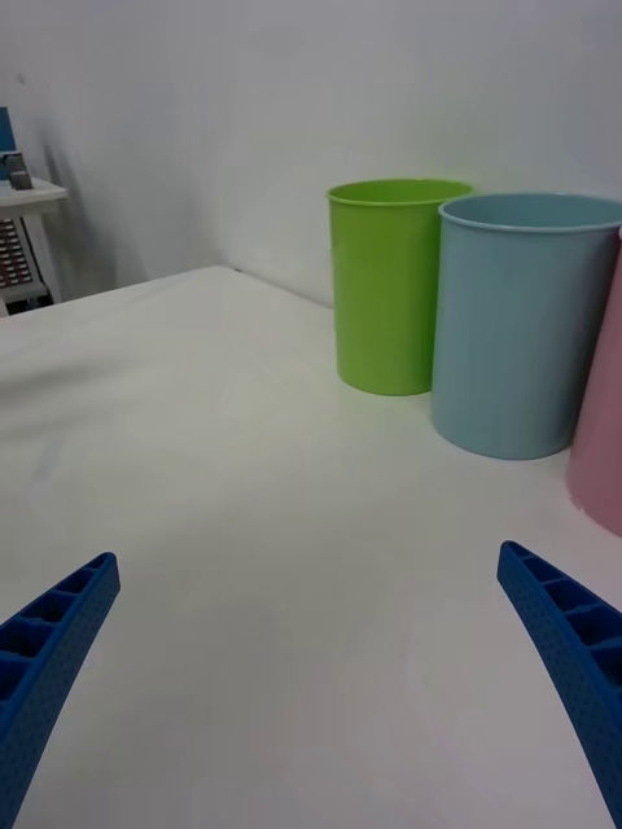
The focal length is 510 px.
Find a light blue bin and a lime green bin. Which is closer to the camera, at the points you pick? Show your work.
Light blue bin: pixel (521, 303), depth ~ 40.5 cm
Lime green bin: pixel (385, 251), depth ~ 50.9 cm
Depths: 40.5 < 50.9
Closer to the camera: light blue bin
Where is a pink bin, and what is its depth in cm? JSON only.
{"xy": [595, 473], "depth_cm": 41.0}
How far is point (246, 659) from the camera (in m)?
0.334
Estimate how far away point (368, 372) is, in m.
0.595
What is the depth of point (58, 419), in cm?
60.5
